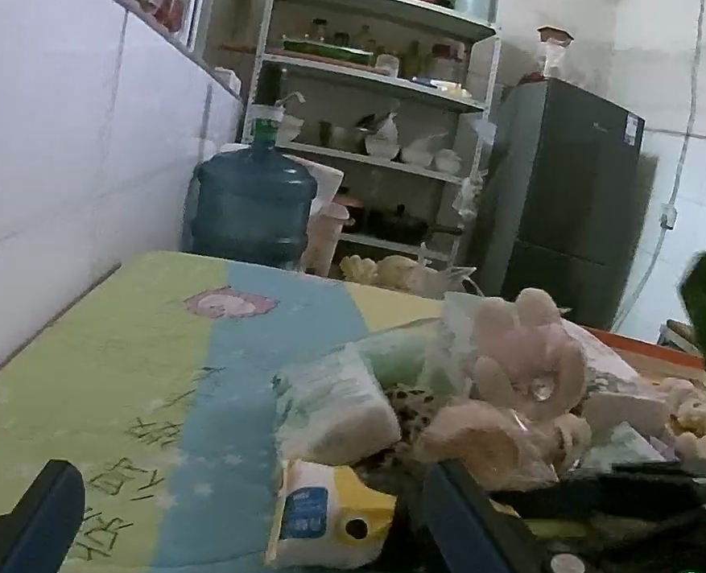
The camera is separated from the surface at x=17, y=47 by 21.4 cm.
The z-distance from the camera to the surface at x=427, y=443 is 20.5 cm.
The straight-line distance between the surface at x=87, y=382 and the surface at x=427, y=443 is 19.0 cm.
